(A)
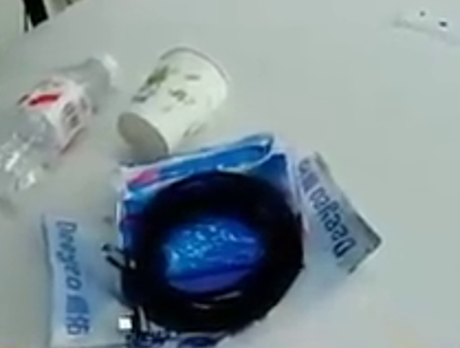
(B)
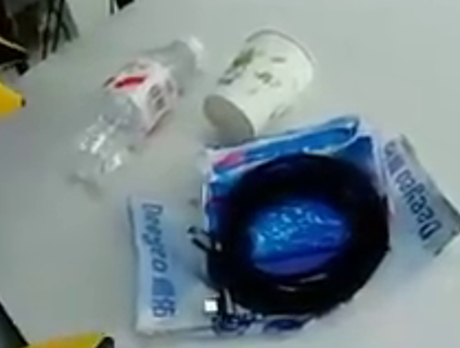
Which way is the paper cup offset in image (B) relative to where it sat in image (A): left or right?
right
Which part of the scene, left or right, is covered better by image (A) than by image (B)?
right
